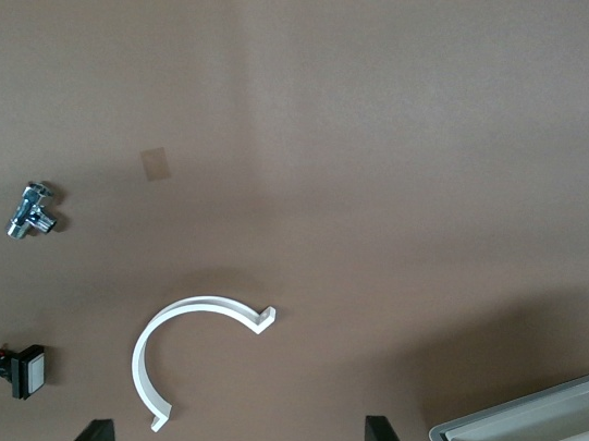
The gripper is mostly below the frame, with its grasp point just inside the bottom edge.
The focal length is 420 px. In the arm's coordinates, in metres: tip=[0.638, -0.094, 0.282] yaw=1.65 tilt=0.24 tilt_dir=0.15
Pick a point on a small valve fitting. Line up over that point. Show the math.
Small valve fitting: at (31, 211)
Going straight down, the gripper lands at: (253, 239)
Offset right in the image ≈ -0.214 m
Offset up in the image ≈ 0.036 m
Image right, in the arm's axes = (cos(yaw), sin(yaw)) = (cos(1.65), sin(1.65)) = (-0.079, 0.997)
Image up, in the arm's axes = (-sin(yaw), cos(yaw)) = (-0.997, -0.079)
Move = offset right · image right + offset up · image up = -0.214 · (-0.079, 0.997) + 0.036 · (-0.997, -0.079) = (-0.019, -0.216) m
Goal = tip + move = (0.638, -0.094) + (-0.019, -0.216) = (0.619, -0.310) m
Length of the move = √((-0.019)² + (-0.216)²) = 0.217 m
Already lined up (within 0.02 m)? 0.217 ≥ 0.02, so no
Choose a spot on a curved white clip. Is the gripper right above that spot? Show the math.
Curved white clip: at (139, 348)
Going straight down, the gripper lands at: (253, 239)
Offset right in the image ≈ -0.125 m
Offset up in the image ≈ -0.113 m
Image right, in the arm's axes = (cos(yaw), sin(yaw)) = (cos(1.65), sin(1.65)) = (-0.079, 0.997)
Image up, in the arm's axes = (-sin(yaw), cos(yaw)) = (-0.997, -0.079)
Move = offset right · image right + offset up · image up = -0.125 · (-0.079, 0.997) + (-0.113) · (-0.997, -0.079) = (0.123, -0.116) m
Goal = tip + move = (0.638, -0.094) + (0.123, -0.116) = (0.761, -0.210) m
Length of the move = √(0.123² + (-0.116)²) = 0.169 m
Lined up (within 0.02 m)? 0.169 ≥ 0.02, so no
